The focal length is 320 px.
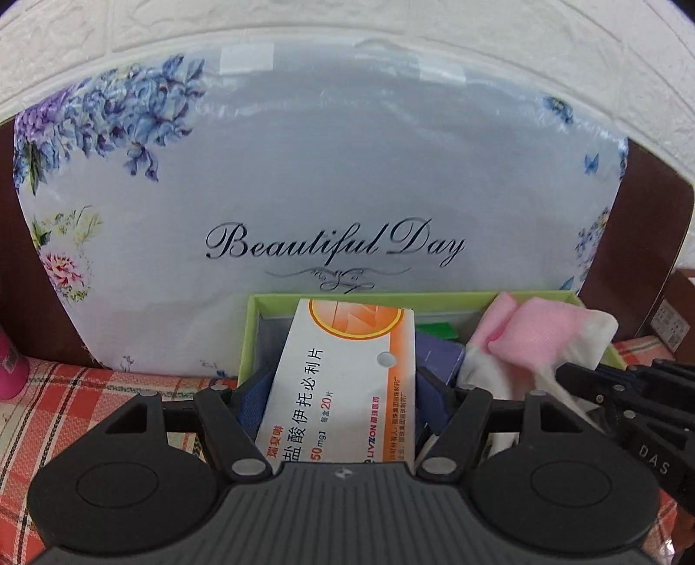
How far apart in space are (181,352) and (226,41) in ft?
0.781

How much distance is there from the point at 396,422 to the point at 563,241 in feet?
0.690

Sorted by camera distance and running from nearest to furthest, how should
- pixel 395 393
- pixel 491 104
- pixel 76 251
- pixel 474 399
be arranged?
pixel 474 399
pixel 395 393
pixel 491 104
pixel 76 251

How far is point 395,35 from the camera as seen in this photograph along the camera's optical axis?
146 millimetres

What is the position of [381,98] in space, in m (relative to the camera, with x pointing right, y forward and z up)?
(0.021, 0.152, 0.106)

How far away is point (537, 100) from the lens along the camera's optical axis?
0.154 m

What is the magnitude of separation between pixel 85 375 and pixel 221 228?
23.0cm

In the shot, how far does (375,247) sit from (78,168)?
0.208 meters

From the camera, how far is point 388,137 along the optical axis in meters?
0.166

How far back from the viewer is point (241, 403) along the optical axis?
10.6 cm

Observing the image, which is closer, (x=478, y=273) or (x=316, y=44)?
(x=316, y=44)

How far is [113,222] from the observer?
171 millimetres

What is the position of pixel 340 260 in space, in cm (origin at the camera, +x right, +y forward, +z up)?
(-0.2, 21.2, 2.2)

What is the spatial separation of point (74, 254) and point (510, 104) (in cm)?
31.7

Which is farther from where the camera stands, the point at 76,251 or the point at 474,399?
the point at 76,251

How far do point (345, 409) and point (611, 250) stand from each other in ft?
0.974

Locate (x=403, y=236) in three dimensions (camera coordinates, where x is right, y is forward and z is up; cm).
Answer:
(3.9, 20.4, 3.7)

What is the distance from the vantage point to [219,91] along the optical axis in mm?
139

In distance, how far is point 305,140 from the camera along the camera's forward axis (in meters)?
0.162

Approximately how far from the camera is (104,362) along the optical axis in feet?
0.833

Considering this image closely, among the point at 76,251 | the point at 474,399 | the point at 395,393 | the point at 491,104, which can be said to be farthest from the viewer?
the point at 76,251

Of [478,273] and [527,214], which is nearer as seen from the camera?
[527,214]

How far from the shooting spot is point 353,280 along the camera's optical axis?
22.3 centimetres
